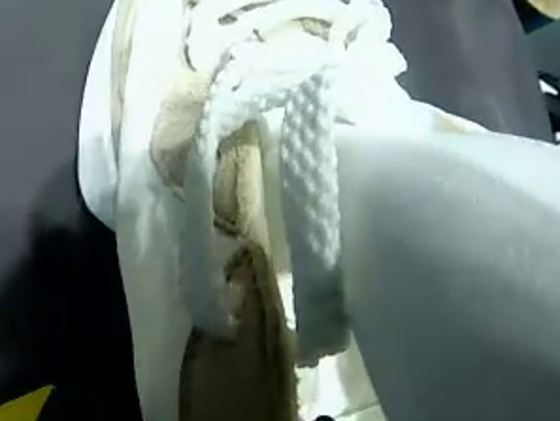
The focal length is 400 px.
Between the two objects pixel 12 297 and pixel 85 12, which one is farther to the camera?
pixel 85 12

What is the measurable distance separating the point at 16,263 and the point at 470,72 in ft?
0.978

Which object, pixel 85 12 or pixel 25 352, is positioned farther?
pixel 85 12

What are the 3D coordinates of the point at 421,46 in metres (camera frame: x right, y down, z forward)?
(0.097, -0.103, 0.232)

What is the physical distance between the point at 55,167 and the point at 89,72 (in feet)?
0.131

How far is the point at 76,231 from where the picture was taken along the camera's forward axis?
130 millimetres

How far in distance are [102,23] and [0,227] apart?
0.310 feet

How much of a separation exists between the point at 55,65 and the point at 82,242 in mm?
73

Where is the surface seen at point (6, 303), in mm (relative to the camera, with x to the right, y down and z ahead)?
(-96, 33, 115)

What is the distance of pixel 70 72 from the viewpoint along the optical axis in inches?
5.32

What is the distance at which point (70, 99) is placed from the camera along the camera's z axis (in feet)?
0.440

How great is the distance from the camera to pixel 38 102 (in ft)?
0.420

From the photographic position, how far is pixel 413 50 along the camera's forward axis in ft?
0.746

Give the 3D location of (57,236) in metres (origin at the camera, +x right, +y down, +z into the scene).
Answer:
(-0.079, 0.009, 0.126)

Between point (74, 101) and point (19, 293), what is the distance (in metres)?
0.077

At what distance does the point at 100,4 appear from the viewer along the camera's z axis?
14.4cm

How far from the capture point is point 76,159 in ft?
0.435

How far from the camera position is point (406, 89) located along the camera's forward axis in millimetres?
216

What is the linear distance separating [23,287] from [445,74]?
264 mm

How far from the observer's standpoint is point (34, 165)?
12.5cm
